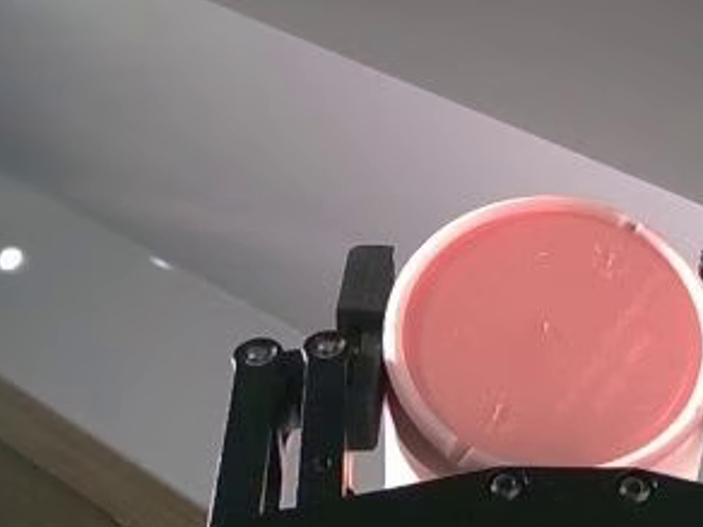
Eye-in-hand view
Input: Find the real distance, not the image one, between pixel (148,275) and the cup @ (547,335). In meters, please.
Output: Close to 1.211 meters.
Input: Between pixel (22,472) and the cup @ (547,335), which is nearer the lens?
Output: The cup @ (547,335) is closest.
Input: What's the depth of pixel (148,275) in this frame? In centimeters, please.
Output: It's roughly 131.8 centimeters from the lens.
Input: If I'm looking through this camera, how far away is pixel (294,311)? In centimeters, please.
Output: 120.3 centimeters or so.
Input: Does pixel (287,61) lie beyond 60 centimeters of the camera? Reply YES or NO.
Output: YES
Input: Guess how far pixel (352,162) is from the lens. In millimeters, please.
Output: 885 millimeters from the camera.
